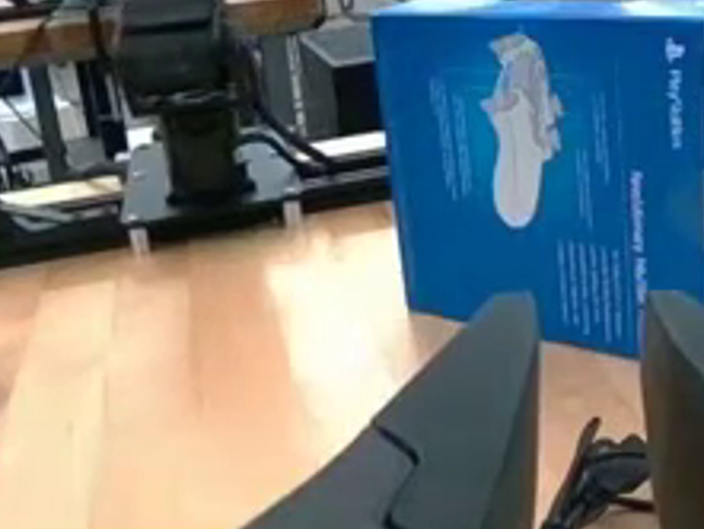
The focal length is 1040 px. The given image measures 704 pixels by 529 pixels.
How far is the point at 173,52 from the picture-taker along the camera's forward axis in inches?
28.53

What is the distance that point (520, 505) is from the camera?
7.8 centimetres

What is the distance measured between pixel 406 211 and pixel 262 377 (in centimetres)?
12.3

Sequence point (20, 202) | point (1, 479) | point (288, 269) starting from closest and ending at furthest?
point (1, 479) → point (288, 269) → point (20, 202)

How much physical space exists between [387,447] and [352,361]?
0.50 meters

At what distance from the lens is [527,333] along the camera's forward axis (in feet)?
0.30

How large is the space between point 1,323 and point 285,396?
241 mm

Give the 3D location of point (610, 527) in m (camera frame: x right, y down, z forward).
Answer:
(0.102, 0.103, 0.404)

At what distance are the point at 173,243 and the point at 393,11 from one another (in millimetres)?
307

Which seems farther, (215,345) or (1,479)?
(215,345)

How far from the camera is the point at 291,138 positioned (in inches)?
34.22

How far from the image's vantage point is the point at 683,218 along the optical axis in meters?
0.48

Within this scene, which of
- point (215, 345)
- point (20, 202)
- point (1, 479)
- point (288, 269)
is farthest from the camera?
point (20, 202)

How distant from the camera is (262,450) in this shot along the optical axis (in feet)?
1.64

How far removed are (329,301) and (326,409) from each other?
0.14 m

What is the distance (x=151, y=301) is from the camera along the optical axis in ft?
2.28

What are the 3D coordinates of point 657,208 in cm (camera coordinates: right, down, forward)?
(14.9, -2.7, 48.6)

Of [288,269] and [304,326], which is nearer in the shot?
[304,326]

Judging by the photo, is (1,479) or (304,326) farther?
(304,326)

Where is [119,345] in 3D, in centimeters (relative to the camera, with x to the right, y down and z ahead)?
(-13.4, 4.6, 63.5)

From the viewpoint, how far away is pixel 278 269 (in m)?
0.71

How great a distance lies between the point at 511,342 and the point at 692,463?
0.02 meters

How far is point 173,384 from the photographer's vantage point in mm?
575
